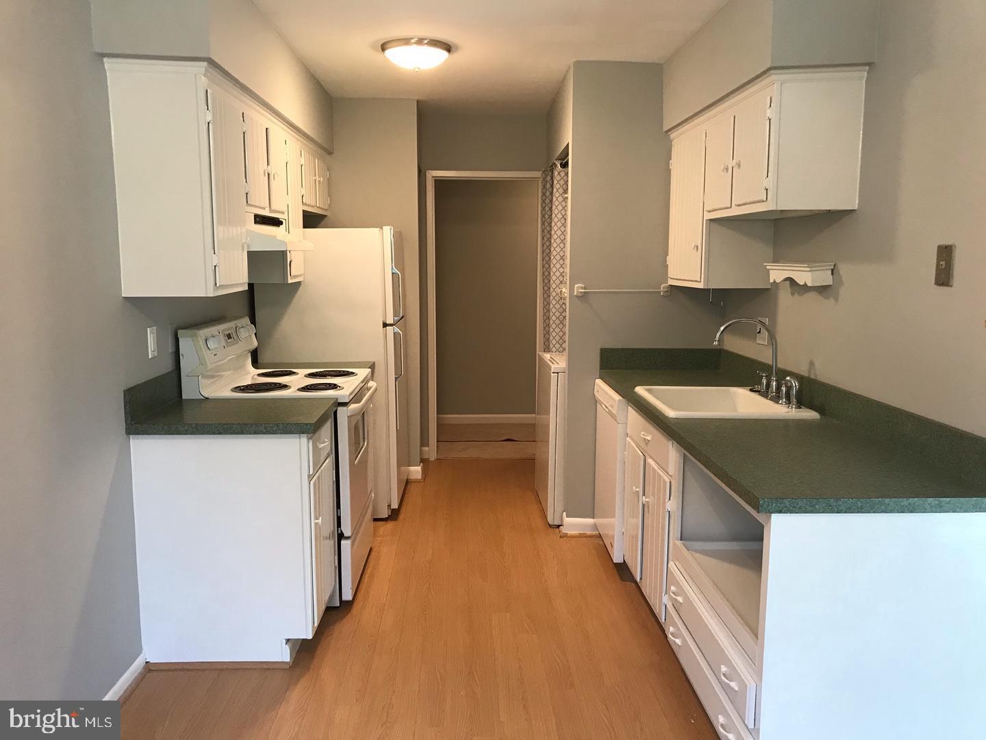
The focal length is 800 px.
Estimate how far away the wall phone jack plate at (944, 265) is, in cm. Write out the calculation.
Edges: (945, 244), (943, 287)
Actual span ≈ 12.3 cm
Apparent span = √((945 - 943)² + (287 - 244)²) = 43 px
Depth = focal length · actual span / apparent span = 800 · 12.3 / 43 = 228.8 cm
